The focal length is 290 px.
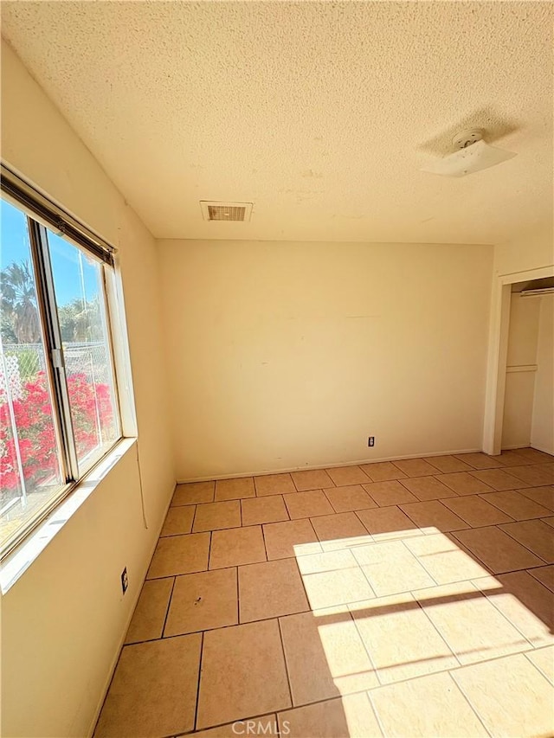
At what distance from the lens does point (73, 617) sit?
1.05 meters

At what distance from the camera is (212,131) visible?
126cm

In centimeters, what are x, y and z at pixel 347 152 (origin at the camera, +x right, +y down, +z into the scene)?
(35, -107, 143)

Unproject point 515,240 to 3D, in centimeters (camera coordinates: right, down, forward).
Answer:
(244, -131, 295)

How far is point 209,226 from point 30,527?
2246mm

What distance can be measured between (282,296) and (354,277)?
0.78m

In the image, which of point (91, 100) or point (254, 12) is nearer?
point (254, 12)

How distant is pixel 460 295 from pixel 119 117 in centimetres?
335

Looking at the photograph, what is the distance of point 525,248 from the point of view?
286 centimetres

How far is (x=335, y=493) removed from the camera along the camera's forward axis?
2.71 meters

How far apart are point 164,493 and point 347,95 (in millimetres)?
2793

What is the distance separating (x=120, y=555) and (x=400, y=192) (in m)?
2.68

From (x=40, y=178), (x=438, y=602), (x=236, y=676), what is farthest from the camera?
(x=438, y=602)

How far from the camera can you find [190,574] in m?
1.84

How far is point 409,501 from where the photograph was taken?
258 cm

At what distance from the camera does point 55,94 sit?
104 cm

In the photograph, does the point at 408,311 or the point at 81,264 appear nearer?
the point at 81,264

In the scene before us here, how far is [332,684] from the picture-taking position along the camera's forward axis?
125 cm

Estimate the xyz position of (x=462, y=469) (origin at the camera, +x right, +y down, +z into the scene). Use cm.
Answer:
(201, 108, 311)

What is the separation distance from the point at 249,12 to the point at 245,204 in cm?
123

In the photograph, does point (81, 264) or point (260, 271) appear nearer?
point (81, 264)

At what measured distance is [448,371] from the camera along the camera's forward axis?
331 cm

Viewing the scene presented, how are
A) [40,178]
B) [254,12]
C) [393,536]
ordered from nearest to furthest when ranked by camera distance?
[254,12], [40,178], [393,536]
